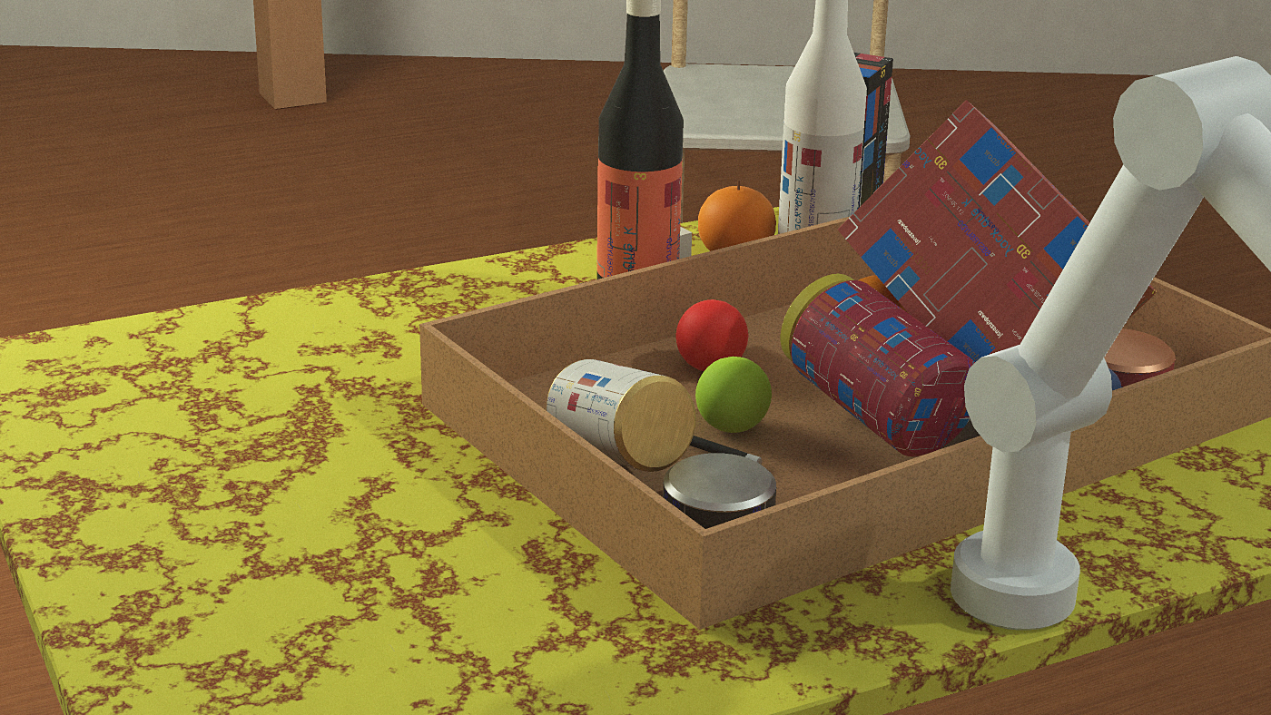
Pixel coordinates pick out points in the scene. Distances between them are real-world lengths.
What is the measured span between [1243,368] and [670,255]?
1.668 ft

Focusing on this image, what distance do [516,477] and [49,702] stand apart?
4.468 feet

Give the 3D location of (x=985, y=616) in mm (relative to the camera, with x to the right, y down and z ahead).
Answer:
(243, 180, 1344)

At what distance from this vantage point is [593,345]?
1707 mm

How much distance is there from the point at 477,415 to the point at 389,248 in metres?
2.571

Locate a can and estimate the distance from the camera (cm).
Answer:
[625,412], 144.8 cm

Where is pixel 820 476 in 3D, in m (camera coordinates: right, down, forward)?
(0.146, 0.094, 1.528)

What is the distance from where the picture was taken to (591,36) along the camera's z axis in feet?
17.271

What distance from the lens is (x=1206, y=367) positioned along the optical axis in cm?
156.3

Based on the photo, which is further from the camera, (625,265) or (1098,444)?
(625,265)

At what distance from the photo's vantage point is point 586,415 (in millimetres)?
1482

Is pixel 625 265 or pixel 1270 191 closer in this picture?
pixel 1270 191

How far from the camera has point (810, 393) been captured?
1.659 m

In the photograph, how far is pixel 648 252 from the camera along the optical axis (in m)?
1.747

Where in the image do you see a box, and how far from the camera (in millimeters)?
(969,235), 1531 millimeters

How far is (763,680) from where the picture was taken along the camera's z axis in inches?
50.60

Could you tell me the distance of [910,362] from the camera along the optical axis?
143.8 cm

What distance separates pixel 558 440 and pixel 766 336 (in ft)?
1.220

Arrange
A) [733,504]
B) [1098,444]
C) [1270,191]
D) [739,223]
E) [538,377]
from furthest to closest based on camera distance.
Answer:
[739,223] > [538,377] > [1098,444] > [733,504] > [1270,191]
